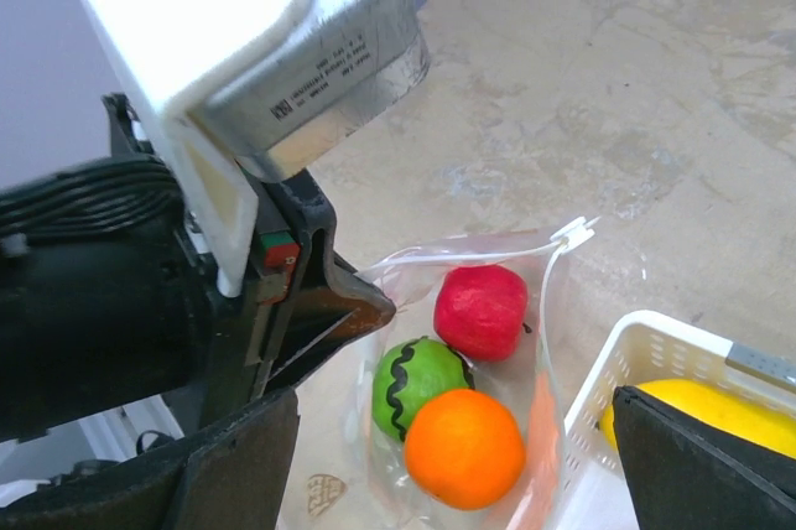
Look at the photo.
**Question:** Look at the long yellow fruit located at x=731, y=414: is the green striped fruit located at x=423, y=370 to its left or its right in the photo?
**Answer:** left

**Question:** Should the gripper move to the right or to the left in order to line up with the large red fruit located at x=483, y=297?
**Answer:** right

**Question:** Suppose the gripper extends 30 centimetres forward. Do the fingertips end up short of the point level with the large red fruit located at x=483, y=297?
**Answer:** no

